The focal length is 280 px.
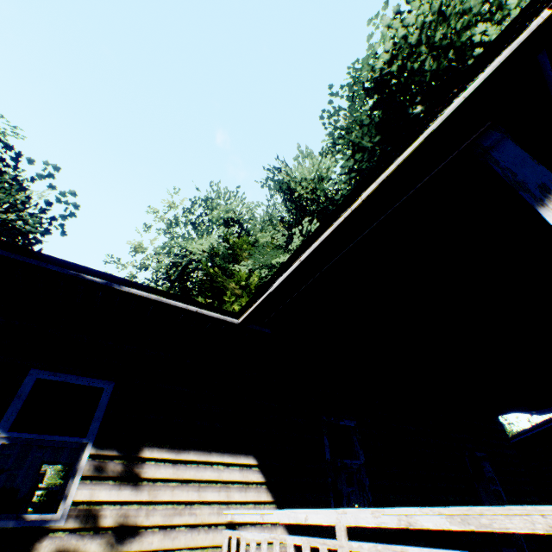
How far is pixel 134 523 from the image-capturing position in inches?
135

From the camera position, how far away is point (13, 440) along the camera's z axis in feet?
10.8

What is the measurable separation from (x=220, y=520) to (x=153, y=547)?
89 centimetres

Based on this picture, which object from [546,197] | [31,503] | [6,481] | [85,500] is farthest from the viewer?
[31,503]

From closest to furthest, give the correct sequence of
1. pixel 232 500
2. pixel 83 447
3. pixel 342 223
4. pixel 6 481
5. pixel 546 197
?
1. pixel 546 197
2. pixel 342 223
3. pixel 83 447
4. pixel 232 500
5. pixel 6 481

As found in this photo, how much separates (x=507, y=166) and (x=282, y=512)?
3.87 metres

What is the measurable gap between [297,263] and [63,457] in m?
13.0

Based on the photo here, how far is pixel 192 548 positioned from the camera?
141 inches

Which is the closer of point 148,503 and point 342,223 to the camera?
point 342,223

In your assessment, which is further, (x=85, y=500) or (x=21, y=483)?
(x=21, y=483)

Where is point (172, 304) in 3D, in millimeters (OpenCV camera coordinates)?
(-1497, 420, 4008)

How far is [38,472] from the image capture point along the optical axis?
10000 millimetres

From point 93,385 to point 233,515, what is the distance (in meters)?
2.66

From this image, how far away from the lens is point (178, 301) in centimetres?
406

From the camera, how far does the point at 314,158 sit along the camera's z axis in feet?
42.6

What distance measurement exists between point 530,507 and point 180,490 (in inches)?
157

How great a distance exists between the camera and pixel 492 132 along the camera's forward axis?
2.29 meters

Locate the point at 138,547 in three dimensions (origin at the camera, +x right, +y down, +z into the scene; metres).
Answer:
(-1.66, 3.27, 3.33)

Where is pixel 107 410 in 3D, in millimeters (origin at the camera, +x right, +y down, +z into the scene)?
(-2389, 1900, 3910)

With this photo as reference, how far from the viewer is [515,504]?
24.8ft

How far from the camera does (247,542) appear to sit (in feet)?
12.9

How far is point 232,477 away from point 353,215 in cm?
427

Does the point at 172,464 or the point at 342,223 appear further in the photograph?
the point at 172,464
